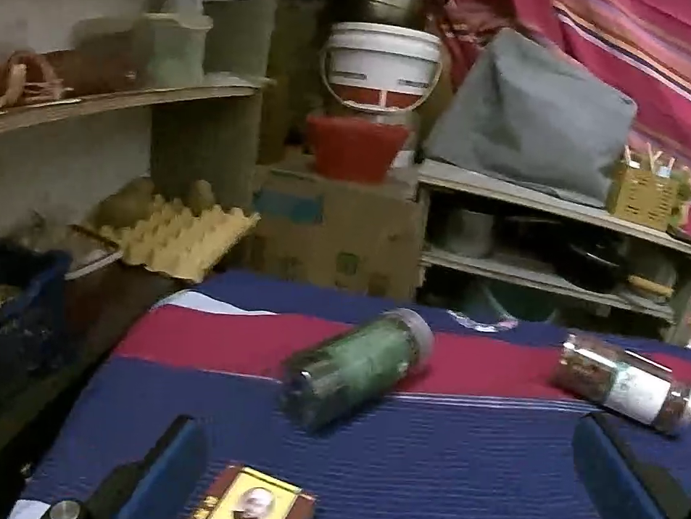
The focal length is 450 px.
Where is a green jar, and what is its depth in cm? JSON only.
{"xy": [359, 369], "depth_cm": 32.3}
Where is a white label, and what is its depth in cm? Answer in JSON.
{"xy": [631, 384], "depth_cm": 36.0}
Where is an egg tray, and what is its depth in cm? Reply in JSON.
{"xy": [185, 239], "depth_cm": 73.3}
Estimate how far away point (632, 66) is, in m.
1.07
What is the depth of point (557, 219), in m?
1.09
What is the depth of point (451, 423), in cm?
34.9
